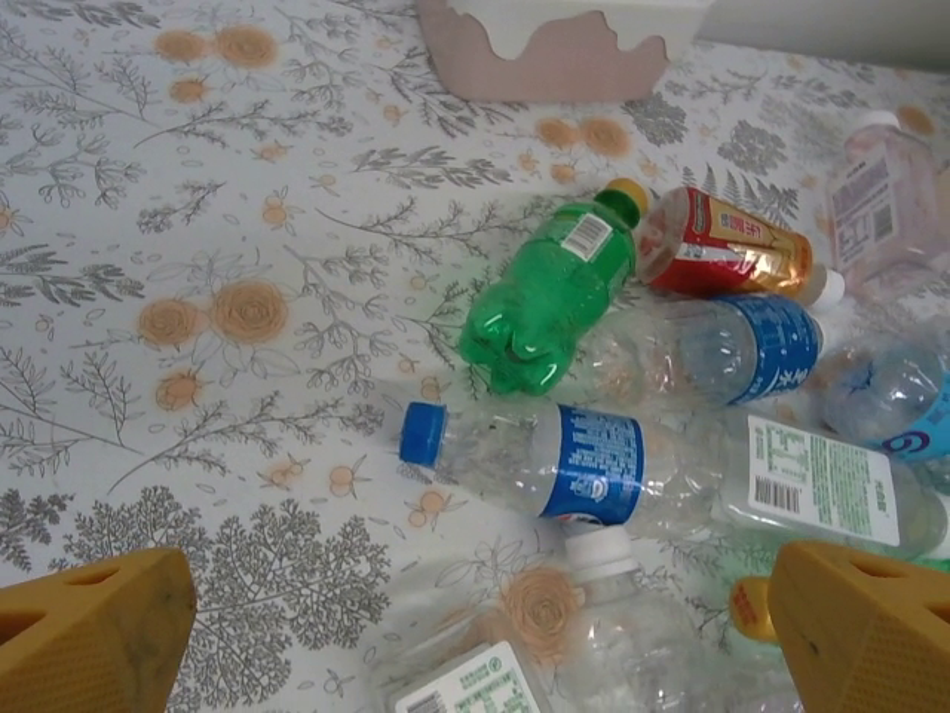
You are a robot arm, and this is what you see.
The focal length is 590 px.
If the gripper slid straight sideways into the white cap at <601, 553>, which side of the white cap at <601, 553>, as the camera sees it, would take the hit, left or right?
left
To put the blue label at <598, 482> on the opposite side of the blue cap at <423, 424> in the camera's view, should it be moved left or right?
left
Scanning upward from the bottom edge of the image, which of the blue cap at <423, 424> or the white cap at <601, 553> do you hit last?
the blue cap
